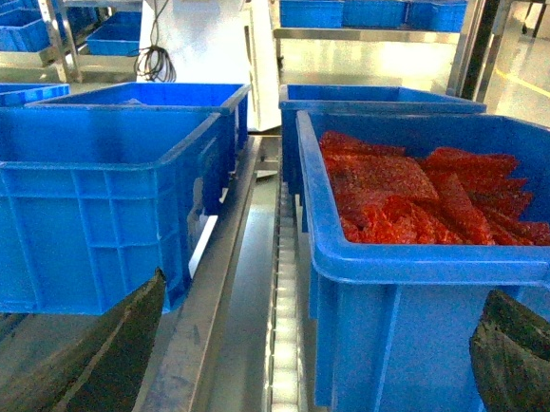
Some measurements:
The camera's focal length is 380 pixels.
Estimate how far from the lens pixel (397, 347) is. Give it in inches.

8.9in.

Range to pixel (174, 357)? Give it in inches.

It's roughly 12.6in from the lens.

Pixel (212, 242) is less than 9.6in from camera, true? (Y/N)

N

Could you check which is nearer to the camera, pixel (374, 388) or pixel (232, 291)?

Looks like pixel (374, 388).

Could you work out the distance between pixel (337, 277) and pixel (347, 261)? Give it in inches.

roughly 0.4in

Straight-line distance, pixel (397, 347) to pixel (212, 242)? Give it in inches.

Somewhere around 13.3in.

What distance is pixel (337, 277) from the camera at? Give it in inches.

7.7in from the camera.

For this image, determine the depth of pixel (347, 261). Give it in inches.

Around 7.6in.

